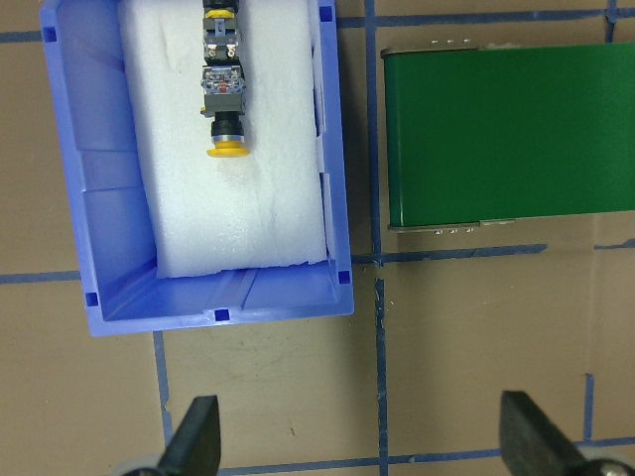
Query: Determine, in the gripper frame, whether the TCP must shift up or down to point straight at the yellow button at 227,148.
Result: up
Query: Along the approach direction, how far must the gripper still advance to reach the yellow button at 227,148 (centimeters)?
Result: 26.1
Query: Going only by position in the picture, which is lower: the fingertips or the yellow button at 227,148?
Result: the fingertips
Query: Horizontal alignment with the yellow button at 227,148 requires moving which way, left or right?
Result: left
